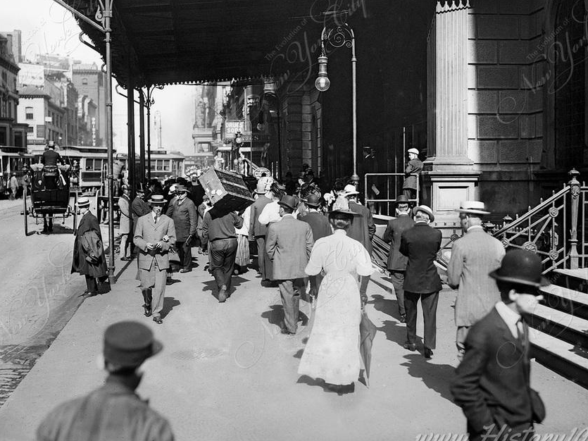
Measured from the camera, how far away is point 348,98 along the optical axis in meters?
24.0

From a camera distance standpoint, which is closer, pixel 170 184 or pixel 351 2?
pixel 351 2

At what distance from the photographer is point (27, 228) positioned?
69.9 ft

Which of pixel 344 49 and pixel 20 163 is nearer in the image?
pixel 344 49

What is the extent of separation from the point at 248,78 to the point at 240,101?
3487 cm

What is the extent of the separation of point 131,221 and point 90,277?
3108 mm

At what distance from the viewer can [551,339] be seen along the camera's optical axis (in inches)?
304

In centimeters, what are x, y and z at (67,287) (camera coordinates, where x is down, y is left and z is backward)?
(141, 476, -1328)

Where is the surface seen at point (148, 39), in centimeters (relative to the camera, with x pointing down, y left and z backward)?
(-567, 453, -1965)

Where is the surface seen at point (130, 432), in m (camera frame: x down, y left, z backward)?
(0.84, 0.65, -2.52)

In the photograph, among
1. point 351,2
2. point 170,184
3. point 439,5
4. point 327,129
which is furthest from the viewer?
point 327,129

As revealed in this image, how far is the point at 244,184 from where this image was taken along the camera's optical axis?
14.1 meters

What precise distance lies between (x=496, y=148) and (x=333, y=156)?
13.4m

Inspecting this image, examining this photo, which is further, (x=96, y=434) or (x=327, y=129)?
(x=327, y=129)

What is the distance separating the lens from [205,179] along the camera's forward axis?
38.0ft

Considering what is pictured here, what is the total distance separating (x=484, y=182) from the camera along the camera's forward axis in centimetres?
1348

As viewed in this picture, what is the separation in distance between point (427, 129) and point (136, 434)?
13735mm

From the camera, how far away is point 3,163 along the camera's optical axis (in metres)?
44.2

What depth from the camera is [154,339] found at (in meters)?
2.67

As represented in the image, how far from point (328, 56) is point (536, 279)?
75.7 ft

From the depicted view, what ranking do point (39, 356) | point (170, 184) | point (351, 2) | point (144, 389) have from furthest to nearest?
point (170, 184) → point (351, 2) → point (39, 356) → point (144, 389)

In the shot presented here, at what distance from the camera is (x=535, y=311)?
329 inches

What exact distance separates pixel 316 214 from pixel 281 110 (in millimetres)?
25840
